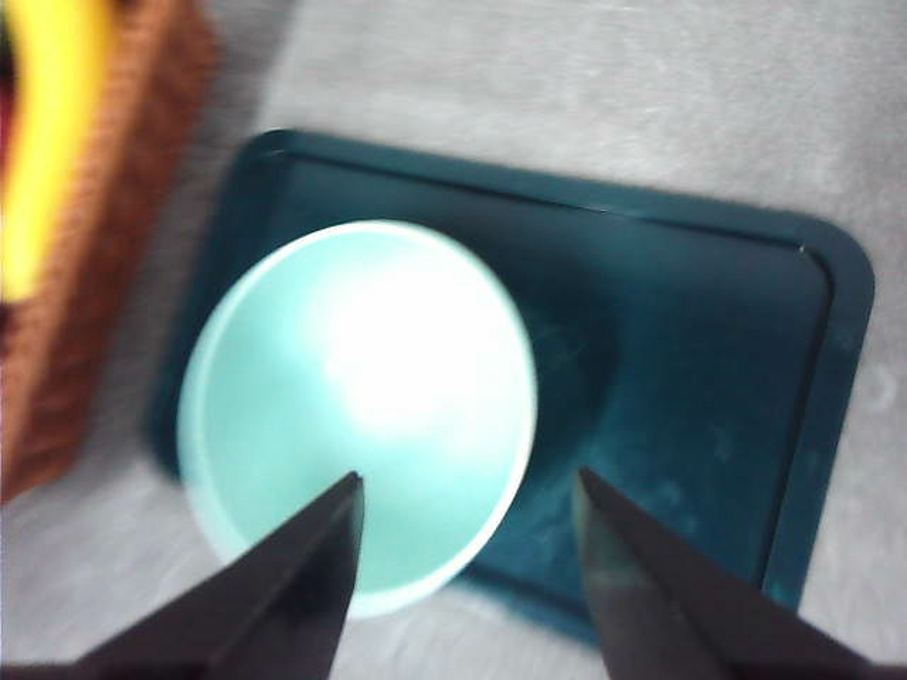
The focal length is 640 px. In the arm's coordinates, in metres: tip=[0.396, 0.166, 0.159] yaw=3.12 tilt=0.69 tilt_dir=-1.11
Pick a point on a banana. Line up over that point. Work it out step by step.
Banana: at (50, 156)
Spot straight below the gripper: (581, 489)
Offset right in the image ~ -0.211 m
Offset up in the image ~ 0.134 m
Image right, in the arm's axes = (cos(yaw), sin(yaw)) = (cos(3.12), sin(3.12)) = (-1.000, 0.022)
Image up, in the arm's axes = (-sin(yaw), cos(yaw)) = (-0.022, -1.000)
Move = offset right * image right + offset up * image up = -0.211 * (-1.000, 0.022) + 0.134 * (-0.022, -1.000) = (0.208, -0.139) m
New position = tip + move = (0.396, 0.166) + (0.208, -0.139) = (0.604, 0.027) m
Distance to move = sqrt(0.208**2 + (-0.139)**2) = 0.250 m
Lined up already (within 0.02 m)? 0.250 >= 0.02, so no
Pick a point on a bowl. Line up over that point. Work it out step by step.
Bowl: at (355, 410)
Spot straight below the gripper: (581, 489)
Offset right in the image ~ -0.091 m
Offset up in the image ~ 0.030 m
Image right, in the arm's axes = (cos(yaw), sin(yaw)) = (cos(3.12), sin(3.12)) = (-1.000, 0.022)
Image up, in the arm's axes = (-sin(yaw), cos(yaw)) = (-0.022, -1.000)
Move = offset right * image right + offset up * image up = -0.091 * (-1.000, 0.022) + 0.030 * (-0.022, -1.000) = (0.090, -0.032) m
New position = tip + move = (0.396, 0.166) + (0.090, -0.032) = (0.486, 0.134) m
Distance to move = sqrt(0.090**2 + (-0.032)**2) = 0.096 m
Lined up already (within 0.02 m)? 0.096 >= 0.02, so no
